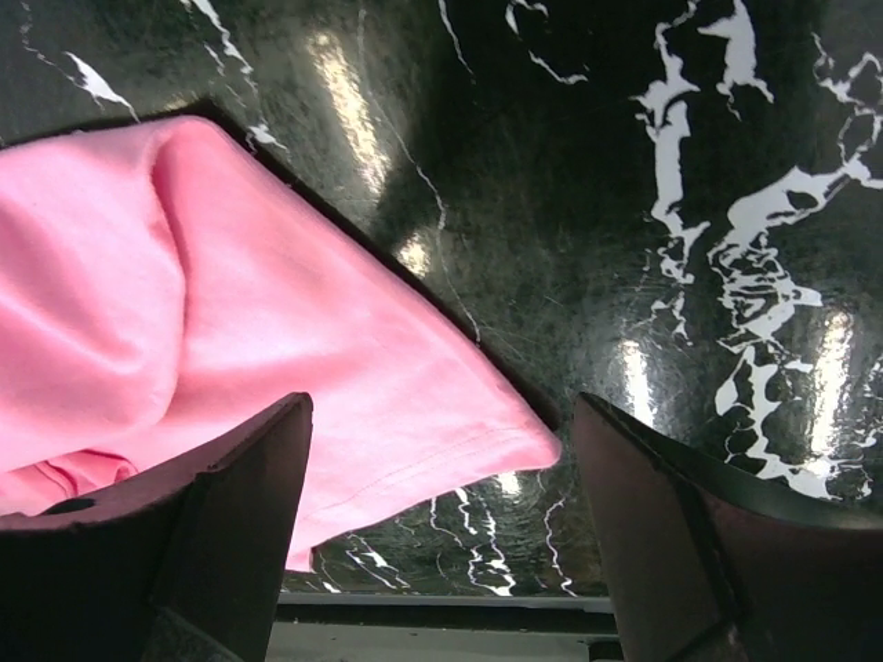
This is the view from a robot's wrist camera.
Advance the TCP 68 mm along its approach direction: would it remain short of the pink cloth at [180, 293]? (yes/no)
no
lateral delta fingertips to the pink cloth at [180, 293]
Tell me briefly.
83 mm left.
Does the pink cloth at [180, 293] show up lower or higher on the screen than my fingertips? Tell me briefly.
In the image, the pink cloth at [180, 293] appears higher than the fingertips.
